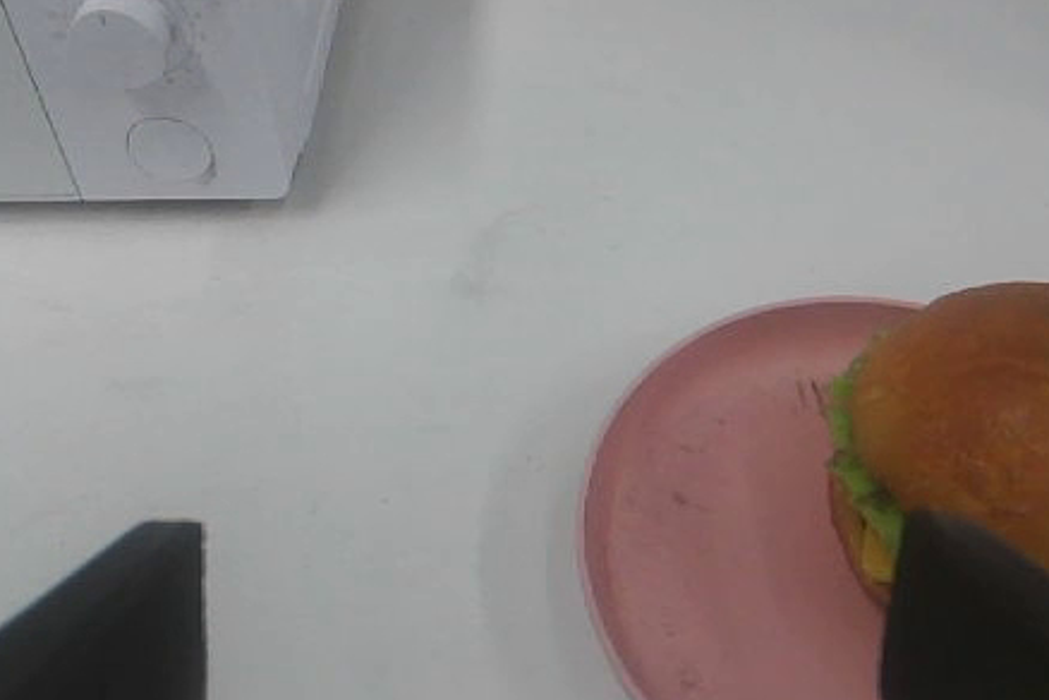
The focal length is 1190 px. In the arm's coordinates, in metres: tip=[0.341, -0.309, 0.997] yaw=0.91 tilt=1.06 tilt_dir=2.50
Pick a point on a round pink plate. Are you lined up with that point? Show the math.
Round pink plate: pixel (714, 554)
Where the gripper would land if lowered straight down: below the image
Error right in the image ≈ 0.060 m
Error up in the image ≈ 0.143 m
Image right, in the arm's axes = (cos(yaw), sin(yaw)) = (cos(0.91), sin(0.91)) = (0.614, 0.790)
Image up, in the arm's axes = (-sin(yaw), cos(yaw)) = (-0.790, 0.614)
Move = error right × image right + error up × image up = 0.060 × (0.614, 0.790) + 0.143 × (-0.790, 0.614) = (-0.076, 0.135) m
Goal = tip + move = (0.341, -0.309) + (-0.076, 0.135) = (0.265, -0.174) m
Length of the move = √((-0.076)² + 0.135²) = 0.155 m
Lined up (within 0.02 m)? 0.155 ≥ 0.02, so no
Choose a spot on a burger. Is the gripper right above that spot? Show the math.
Burger: pixel (1031, 430)
Where the gripper would land if lowered straight down: below the image
Error right in the image ≈ 0.133 m
Error up in the image ≈ 0.127 m
Image right, in the arm's axes = (cos(yaw), sin(yaw)) = (cos(0.91), sin(0.91)) = (0.614, 0.790)
Image up, in the arm's axes = (-sin(yaw), cos(yaw)) = (-0.790, 0.614)
Move = error right × image right + error up × image up = 0.133 × (0.614, 0.790) + 0.127 × (-0.790, 0.614) = (-0.019, 0.183) m
Goal = tip + move = (0.341, -0.309) + (-0.019, 0.183) = (0.322, -0.126) m
Length of the move = √((-0.019)² + 0.183²) = 0.184 m
Lined up (within 0.02 m)? 0.184 ≥ 0.02, so no
